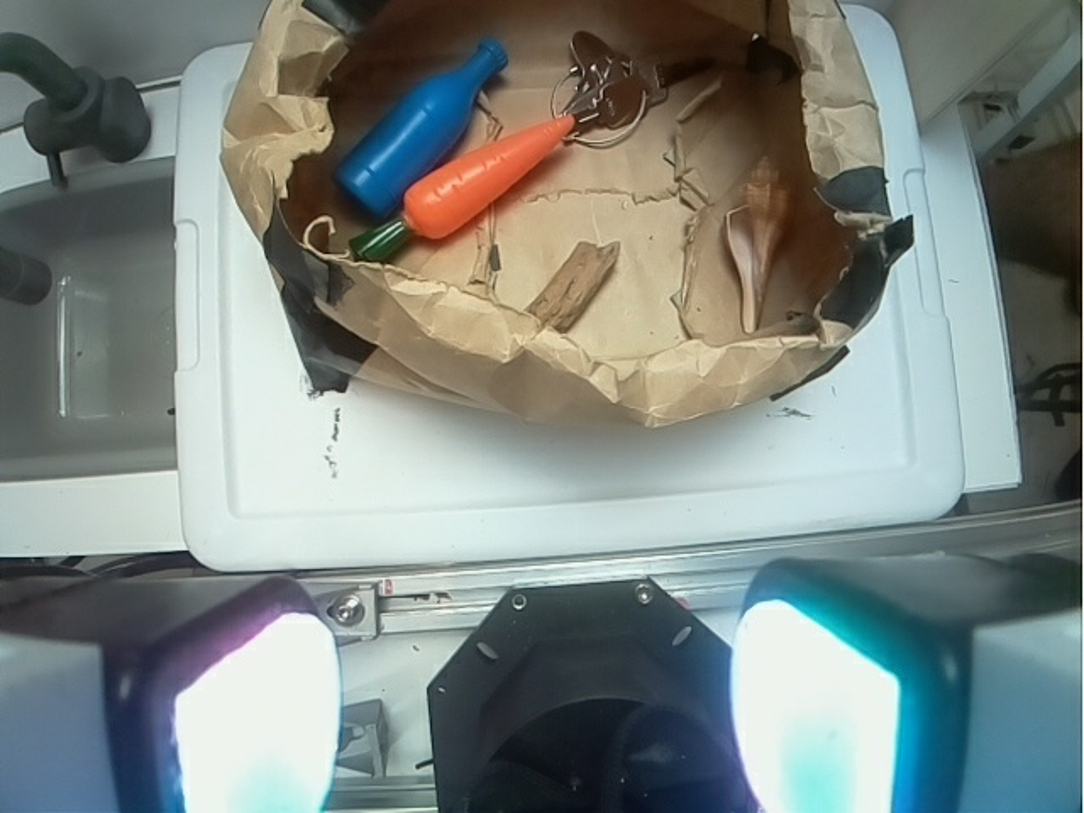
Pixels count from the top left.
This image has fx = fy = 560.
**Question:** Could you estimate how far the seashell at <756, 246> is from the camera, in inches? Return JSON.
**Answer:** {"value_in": 11.2}

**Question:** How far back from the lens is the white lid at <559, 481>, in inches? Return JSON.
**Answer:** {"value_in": 11.6}

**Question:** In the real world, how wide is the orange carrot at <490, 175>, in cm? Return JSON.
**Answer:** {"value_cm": 2.7}

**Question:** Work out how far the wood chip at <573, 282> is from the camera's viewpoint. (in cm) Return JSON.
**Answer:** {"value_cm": 29.7}

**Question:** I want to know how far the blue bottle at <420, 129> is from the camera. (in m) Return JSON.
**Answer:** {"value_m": 0.273}

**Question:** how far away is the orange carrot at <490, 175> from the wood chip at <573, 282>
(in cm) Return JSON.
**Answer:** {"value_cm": 6.8}

